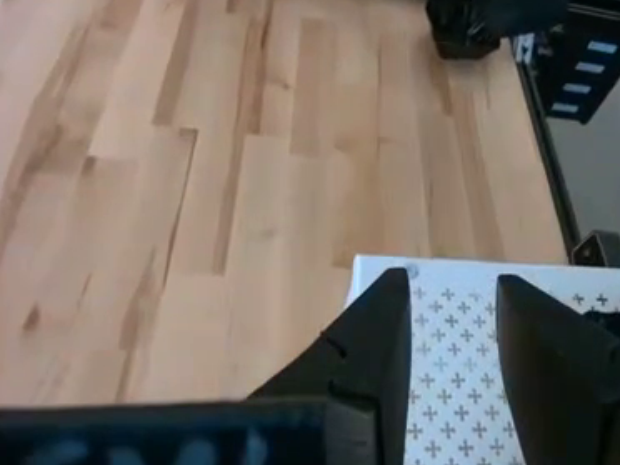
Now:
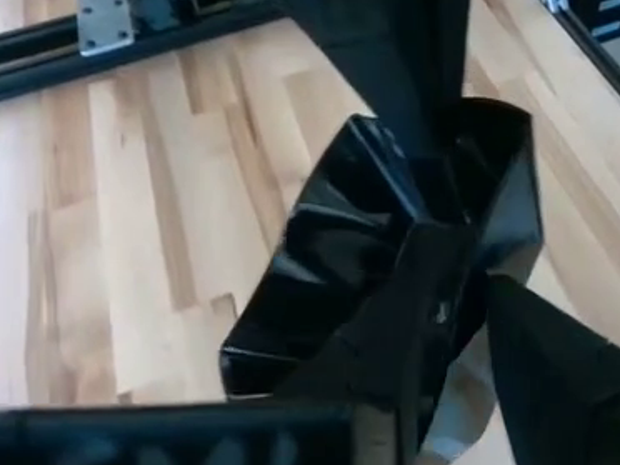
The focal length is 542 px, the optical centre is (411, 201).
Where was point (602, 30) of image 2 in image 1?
[560, 107]
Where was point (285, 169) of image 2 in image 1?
[275, 73]
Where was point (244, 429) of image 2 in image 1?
on the gripper
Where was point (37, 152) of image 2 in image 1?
out of view
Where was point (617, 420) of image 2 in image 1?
on the gripper
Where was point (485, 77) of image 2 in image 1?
[446, 79]
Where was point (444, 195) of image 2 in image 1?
moved
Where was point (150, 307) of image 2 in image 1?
[136, 114]
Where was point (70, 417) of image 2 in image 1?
on the gripper
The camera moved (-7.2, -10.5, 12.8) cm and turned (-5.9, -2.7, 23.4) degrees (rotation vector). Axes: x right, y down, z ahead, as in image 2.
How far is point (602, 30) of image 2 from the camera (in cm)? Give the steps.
Same point in image 1: (560, 107)
Lens distortion: small
With the camera's turn undone = (560, 107) rotated by (5.9, 2.7, -23.4) degrees = (528, -11)
Disparity in x = 528 - 602 = -74 px
Pixels from centre = 528 - 411 = 117 px
Depth = (focal length × move right - pixels from centre × move ahead) / disparity = (542 × (-7.2) - 117 × 12.8) / (-74) = (-3902.4 - 1497.6) / (-74) = -5400 / (-74) = 73.0 cm
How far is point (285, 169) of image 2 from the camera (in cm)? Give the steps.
Same point in image 1: (275, 73)
Lens distortion: small
With the camera's turn undone = (275, 73) rotated by (5.9, 2.7, -23.4) degrees = (247, 77)
Disparity in y = 77 - 169 = -92 px
Pixels from centre = 77 - 201 = -124 px
Depth = (focal length × move down - pixels from centre × move ahead) / disparity = (542 × (-10.5) - (-124) × 12.8) / (-92) = (-5691 - (-1587.2)) / (-92) = -4103.8 / (-92) = 44.6 cm
